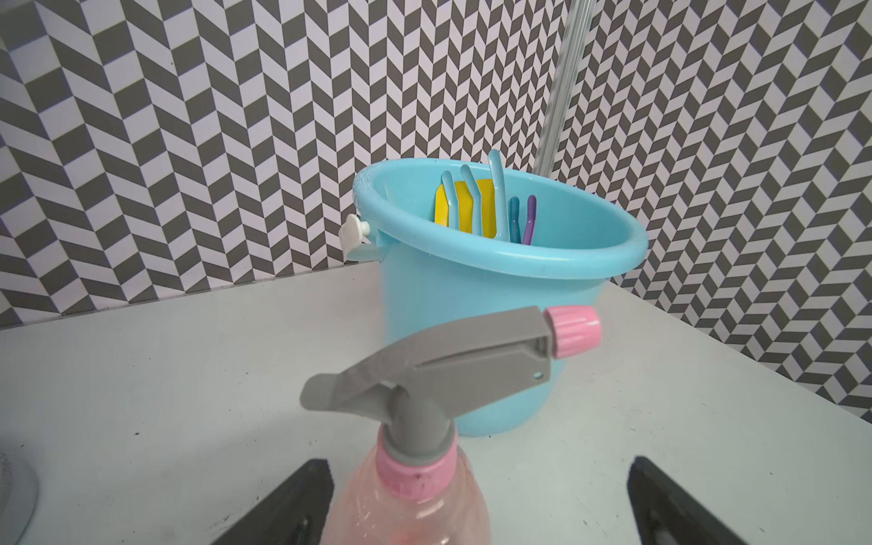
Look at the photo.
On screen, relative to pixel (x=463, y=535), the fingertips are higher.
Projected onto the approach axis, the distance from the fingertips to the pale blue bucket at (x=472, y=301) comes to 9.8 centimeters.
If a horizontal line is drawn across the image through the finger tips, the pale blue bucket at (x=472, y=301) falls above it.
